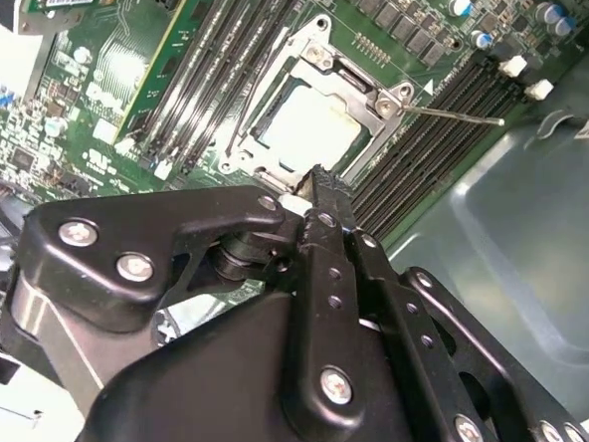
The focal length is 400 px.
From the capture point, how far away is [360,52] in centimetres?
20.0

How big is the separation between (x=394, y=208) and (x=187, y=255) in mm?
179

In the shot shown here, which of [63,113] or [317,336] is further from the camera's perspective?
[63,113]

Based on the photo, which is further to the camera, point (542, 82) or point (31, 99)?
point (31, 99)

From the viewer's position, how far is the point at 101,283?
63 mm

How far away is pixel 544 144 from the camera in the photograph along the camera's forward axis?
7.85 inches

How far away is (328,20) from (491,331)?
162 millimetres

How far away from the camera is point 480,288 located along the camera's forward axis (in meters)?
0.186

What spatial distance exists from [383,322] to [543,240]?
0.397ft

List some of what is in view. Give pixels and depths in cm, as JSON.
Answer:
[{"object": "thin lever rod", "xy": [446, 113], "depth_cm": 21.0}]

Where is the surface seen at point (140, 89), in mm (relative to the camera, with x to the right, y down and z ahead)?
(-70, -60, 179)

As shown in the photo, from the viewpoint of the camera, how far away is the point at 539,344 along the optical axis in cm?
14.9

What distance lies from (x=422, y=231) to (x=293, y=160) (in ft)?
0.304

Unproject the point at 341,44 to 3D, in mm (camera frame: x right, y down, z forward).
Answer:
(24, -89, 198)

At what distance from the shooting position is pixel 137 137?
21.3 cm

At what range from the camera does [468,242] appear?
209 millimetres

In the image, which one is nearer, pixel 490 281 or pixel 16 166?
pixel 490 281

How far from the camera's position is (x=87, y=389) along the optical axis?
0.202 ft
